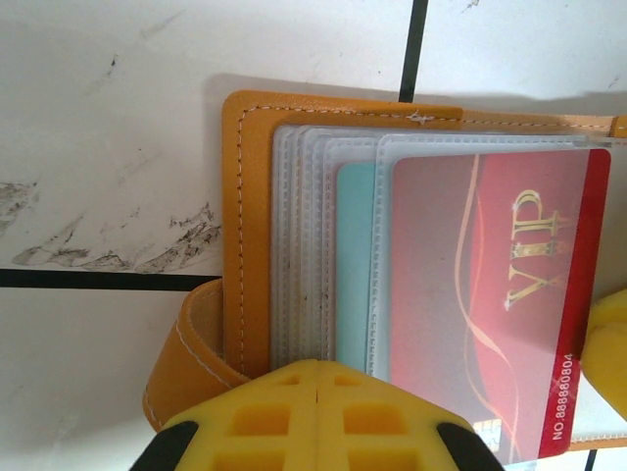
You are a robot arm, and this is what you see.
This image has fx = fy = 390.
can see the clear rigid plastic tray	false
open card holder (x, y)	(250,246)
the red VIP card located at (490,295) camera depth (cm)	9.2
